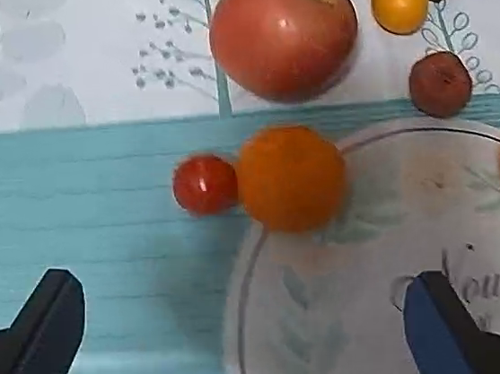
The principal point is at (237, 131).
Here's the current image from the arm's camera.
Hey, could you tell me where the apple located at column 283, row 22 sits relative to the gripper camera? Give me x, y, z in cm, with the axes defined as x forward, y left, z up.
(22.6, -1.9, 4.8)
